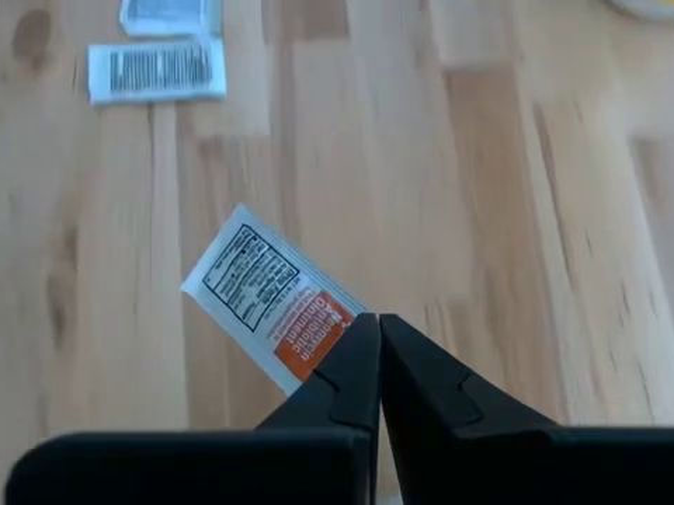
Relative to the camera, the spot at pixel x=323, y=25 sits at a depth of twenty-three centimetres.
The depth at the spot at pixel x=101, y=219 is twenty centimetres.
In camera coordinates, the spot at pixel x=34, y=247 has a depth of twenty centimetres.
The spot at pixel x=577, y=164 and the spot at pixel x=101, y=219 are twenty-three centimetres apart.
The depth of the spot at pixel x=509, y=319 is twenty-one centimetres.
The depth of the spot at pixel x=664, y=155 is twenty-three centimetres.
The segment joining the spot at pixel x=664, y=155 and the spot at pixel x=509, y=319 has a length of twelve centimetres.
